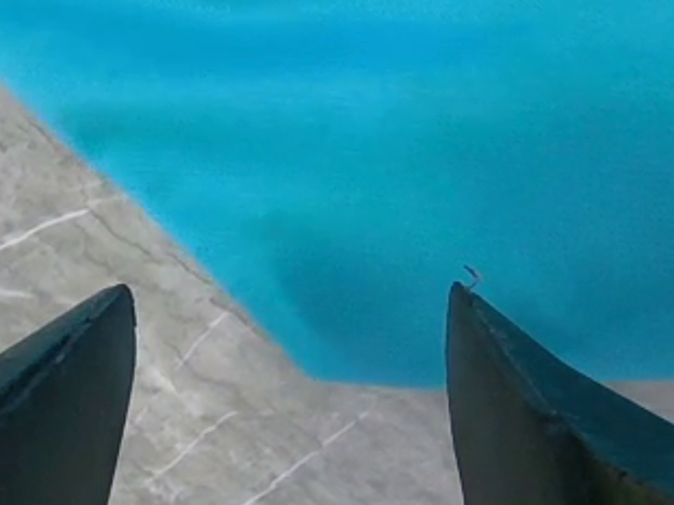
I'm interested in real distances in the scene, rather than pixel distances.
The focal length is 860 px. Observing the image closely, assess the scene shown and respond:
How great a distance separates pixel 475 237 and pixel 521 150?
0.023m

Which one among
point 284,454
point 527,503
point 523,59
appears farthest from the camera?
point 284,454

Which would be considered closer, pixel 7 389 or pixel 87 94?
pixel 7 389

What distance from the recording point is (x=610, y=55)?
17.3cm

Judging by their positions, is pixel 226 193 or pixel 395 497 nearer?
pixel 226 193

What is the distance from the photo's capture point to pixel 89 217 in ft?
0.682

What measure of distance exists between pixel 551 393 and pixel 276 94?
107mm

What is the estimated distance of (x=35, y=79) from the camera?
0.193 meters

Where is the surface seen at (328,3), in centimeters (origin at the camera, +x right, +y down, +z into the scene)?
(-0.2, -5.2, 17.5)

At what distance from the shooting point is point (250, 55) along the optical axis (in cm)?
18.2

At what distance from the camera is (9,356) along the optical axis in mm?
111

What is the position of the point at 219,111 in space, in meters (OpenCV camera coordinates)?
(-0.026, -0.032, 0.189)

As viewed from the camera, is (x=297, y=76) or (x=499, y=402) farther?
(x=297, y=76)

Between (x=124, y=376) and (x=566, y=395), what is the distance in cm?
7.8

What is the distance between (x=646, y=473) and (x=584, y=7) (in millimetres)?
121

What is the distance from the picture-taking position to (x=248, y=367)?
0.218m

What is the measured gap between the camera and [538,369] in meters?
0.107

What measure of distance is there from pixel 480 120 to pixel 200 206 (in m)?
0.068

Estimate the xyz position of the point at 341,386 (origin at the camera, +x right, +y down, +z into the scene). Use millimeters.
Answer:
(1, 34, 216)

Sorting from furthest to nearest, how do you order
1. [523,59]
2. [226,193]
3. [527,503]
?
[226,193] → [523,59] → [527,503]

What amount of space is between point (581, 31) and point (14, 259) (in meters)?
0.147

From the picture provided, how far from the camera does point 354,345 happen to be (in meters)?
0.211

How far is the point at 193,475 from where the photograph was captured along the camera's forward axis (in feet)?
0.775
